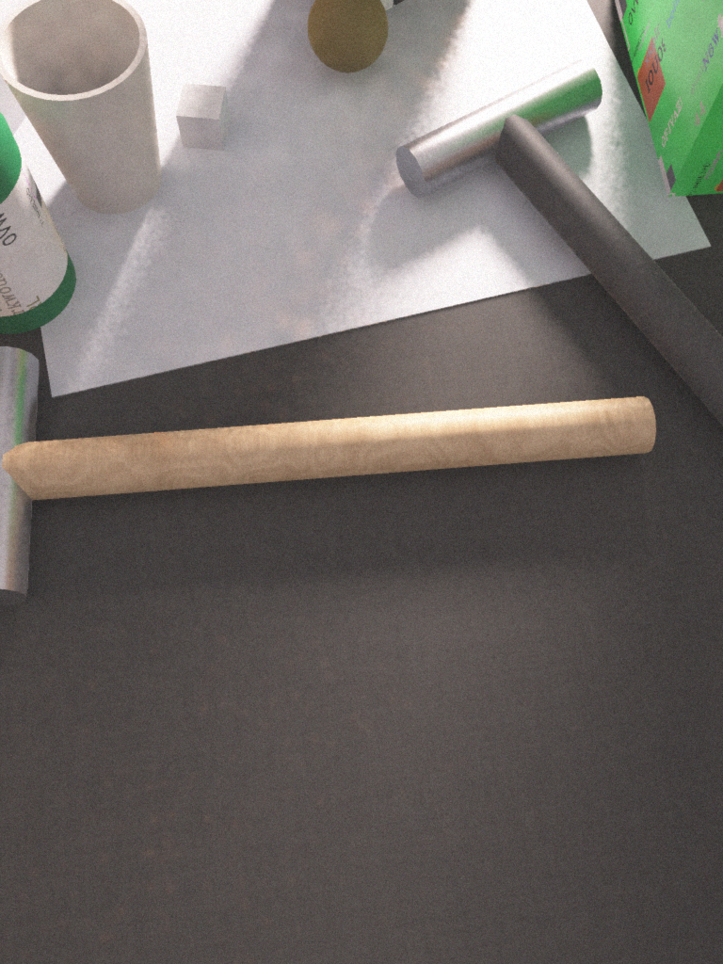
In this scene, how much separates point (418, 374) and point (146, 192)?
0.166m

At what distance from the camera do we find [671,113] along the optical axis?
1.481ft

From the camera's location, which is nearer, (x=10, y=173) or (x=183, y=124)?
(x=10, y=173)

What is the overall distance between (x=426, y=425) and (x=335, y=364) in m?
0.065

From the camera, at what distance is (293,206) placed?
0.460 meters

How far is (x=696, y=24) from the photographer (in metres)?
0.417

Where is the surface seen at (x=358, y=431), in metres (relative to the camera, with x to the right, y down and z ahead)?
(-0.001, -0.021, 0.385)

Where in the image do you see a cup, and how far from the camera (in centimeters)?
(97, 121), 39.1 centimeters

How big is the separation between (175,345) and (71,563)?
0.113m

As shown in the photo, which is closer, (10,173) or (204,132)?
(10,173)

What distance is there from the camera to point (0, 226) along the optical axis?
0.368 meters

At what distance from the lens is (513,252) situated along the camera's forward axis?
0.451 m

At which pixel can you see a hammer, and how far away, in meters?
(571, 211), 0.432 meters

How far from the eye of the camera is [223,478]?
38.5cm

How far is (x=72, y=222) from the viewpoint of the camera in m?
0.454

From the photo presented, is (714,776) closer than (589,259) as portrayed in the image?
Yes

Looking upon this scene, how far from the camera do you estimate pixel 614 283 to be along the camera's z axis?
1.391 ft

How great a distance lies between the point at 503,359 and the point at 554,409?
4.8 cm

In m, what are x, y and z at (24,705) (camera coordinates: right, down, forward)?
(-0.136, 0.090, 0.364)
